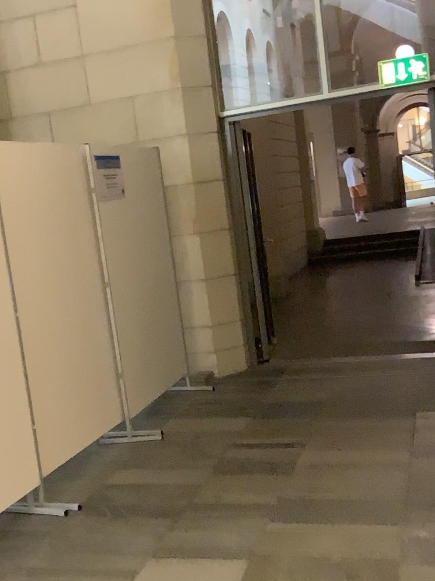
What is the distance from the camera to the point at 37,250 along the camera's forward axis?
4211 millimetres

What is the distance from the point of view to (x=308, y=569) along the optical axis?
309cm

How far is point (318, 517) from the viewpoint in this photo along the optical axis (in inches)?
140

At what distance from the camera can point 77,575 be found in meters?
3.24

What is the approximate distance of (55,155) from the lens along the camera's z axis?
14.7 feet

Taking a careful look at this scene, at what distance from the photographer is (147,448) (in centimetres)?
484

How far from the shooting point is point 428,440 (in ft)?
14.4

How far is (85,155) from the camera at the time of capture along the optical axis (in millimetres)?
4744

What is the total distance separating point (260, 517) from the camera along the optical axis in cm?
363
